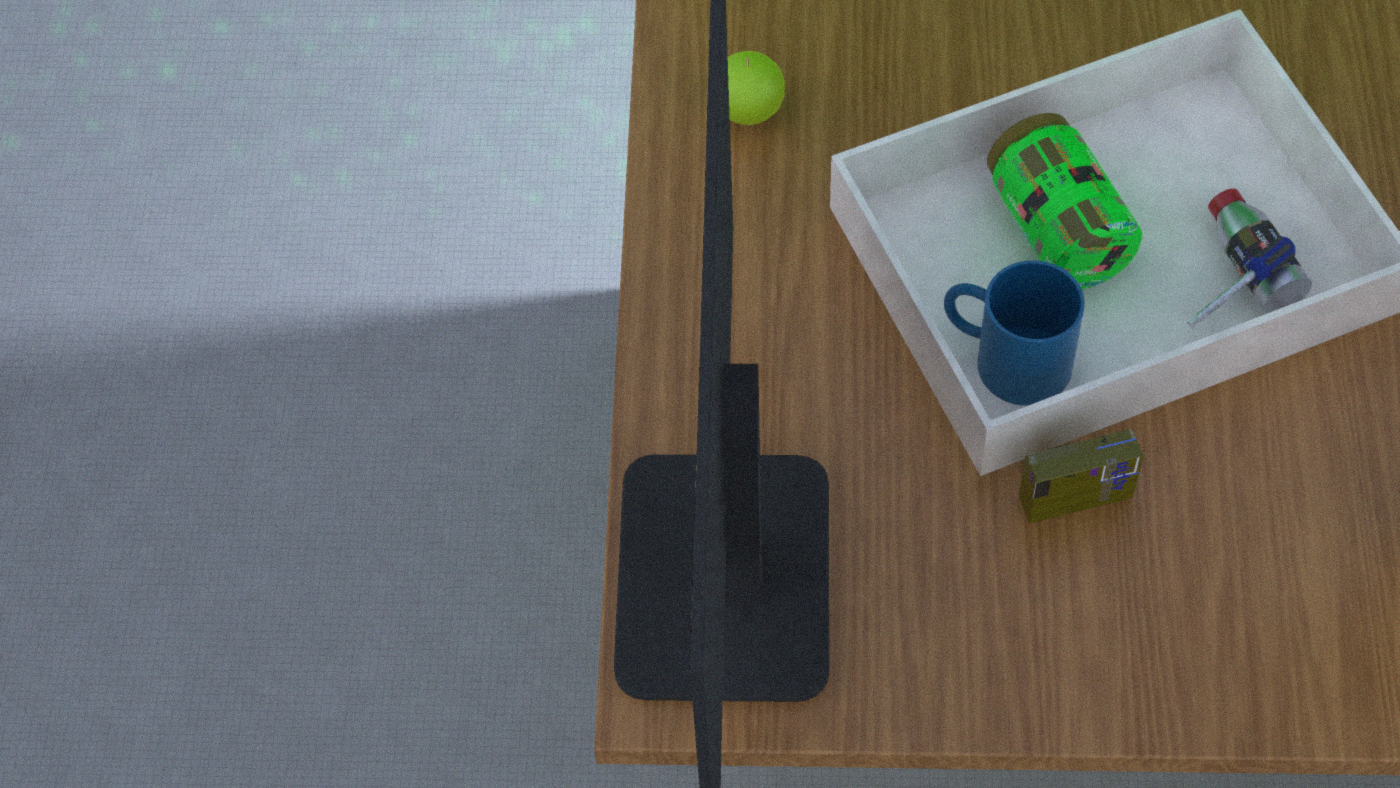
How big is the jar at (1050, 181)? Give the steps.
Physical size ≈ 15.6 cm
Edges: (1014, 125), (1111, 277)
Size in the image = √((1111 − 1014)² + (277 − 125)²) = 180 px
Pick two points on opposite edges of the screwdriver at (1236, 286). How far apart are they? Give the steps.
Physical size ≈ 11.3 cm
Edges: (1188, 326), (1291, 242)
Size in the image = √((1291 − 1188)² + (326 − 242)²) = 133 px
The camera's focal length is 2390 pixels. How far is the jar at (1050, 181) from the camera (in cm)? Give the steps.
Distance = focal length × physical size / size in the image = 2390 × 15.6 / 180 = 207.1 cm
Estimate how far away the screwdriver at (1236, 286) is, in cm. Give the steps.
Distance = focal length × physical size / size in the image = 2390 × 11.3 / 133 = 203.1 cm
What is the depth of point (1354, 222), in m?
2.054
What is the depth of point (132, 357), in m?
2.925
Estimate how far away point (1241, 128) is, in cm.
215.0
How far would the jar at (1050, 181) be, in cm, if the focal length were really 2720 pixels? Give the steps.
Distance = focal length × physical size / size in the image = 2720 × 15.6 / 180 = 235.7 cm
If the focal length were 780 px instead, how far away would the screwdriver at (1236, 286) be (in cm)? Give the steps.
Distance = focal length × physical size / size in the image = 780 × 11.3 / 133 = 66.3 cm
